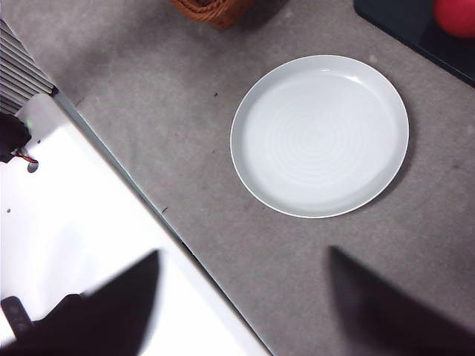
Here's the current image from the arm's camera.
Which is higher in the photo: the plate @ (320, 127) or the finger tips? the plate @ (320, 127)
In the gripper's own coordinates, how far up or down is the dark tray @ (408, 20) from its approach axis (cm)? up by 10.0
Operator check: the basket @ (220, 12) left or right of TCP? left
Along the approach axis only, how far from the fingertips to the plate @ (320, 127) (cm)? 26.2
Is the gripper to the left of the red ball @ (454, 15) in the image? yep
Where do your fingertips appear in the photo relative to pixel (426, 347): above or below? above
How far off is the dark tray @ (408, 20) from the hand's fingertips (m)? 0.373
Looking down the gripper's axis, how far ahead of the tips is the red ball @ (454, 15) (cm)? 24.5
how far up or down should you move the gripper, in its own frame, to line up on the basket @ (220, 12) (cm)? up by 10.9
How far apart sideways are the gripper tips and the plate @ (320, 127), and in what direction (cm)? right by 8.6
